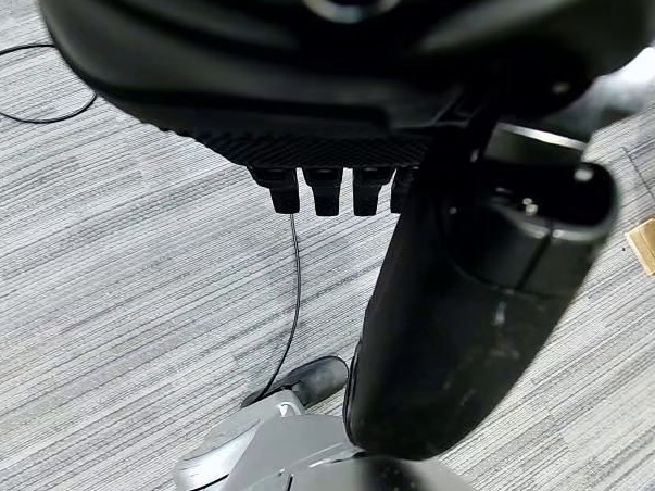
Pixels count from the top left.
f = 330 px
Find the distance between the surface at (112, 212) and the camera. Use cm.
64.2 cm.

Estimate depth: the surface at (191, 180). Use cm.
66.1 cm.

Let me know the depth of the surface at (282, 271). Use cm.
63.2 cm.

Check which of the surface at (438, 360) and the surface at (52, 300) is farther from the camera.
The surface at (52, 300).

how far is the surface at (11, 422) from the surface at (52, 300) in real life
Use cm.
20.8 cm.

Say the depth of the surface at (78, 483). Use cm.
54.2 cm.

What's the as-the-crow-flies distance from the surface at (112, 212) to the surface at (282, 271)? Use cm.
33.0 cm.

